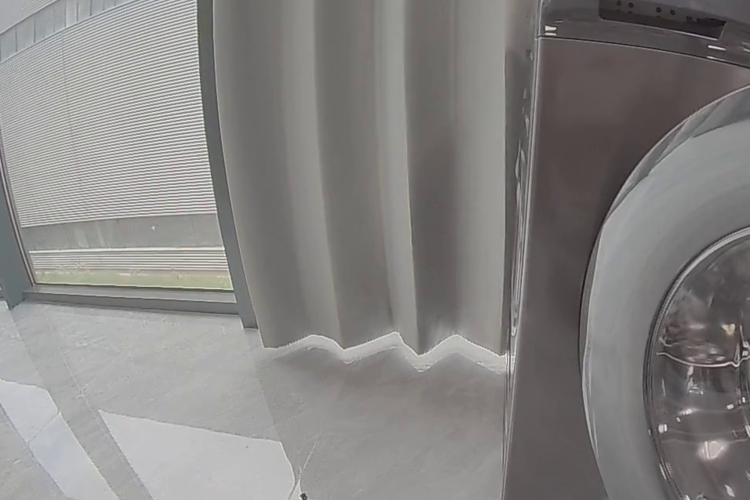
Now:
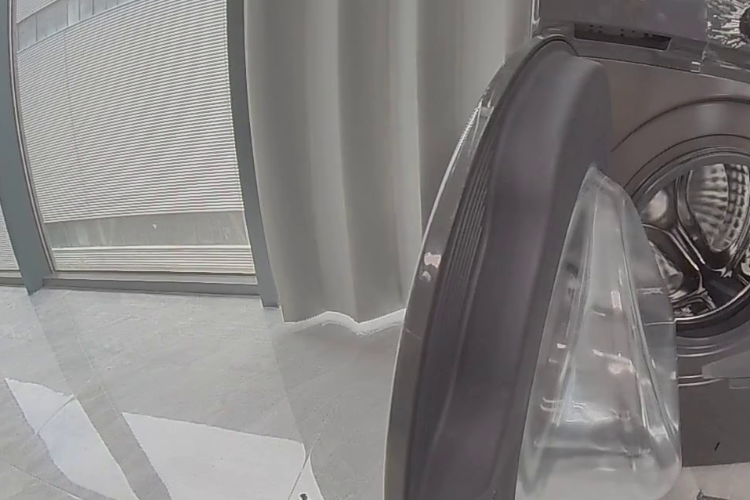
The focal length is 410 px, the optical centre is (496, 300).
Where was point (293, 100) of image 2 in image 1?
[268, 103]
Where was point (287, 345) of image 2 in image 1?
[268, 373]
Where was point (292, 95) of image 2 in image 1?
[267, 96]
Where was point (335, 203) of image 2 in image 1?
[316, 217]
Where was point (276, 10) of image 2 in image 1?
[247, 2]
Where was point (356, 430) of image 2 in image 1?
[339, 479]
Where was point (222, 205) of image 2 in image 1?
[199, 217]
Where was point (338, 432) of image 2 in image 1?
[319, 481]
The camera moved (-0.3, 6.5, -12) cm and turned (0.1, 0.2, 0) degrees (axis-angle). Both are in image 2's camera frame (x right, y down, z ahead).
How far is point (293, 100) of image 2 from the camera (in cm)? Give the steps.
In image 1: (268, 103)
Lens distortion: too large to triangulate
Estimated depth ~ 94.6 cm
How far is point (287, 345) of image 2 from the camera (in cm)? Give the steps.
In image 1: (268, 373)
Lens distortion: too large to triangulate
Estimated depth ~ 111.6 cm
